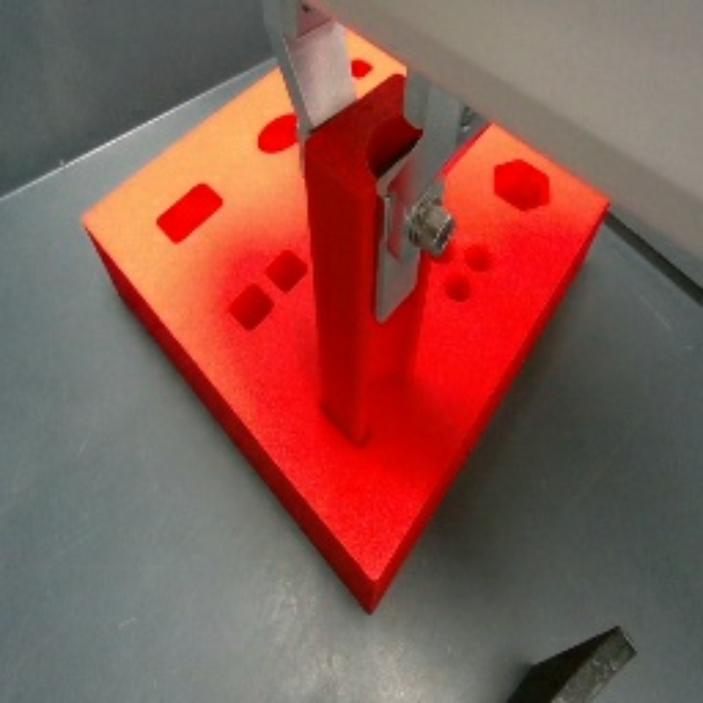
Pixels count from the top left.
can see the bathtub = No.
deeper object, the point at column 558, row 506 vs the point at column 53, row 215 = The point at column 53, row 215.
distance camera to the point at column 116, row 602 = 21 centimetres.
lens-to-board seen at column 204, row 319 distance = 22 centimetres.
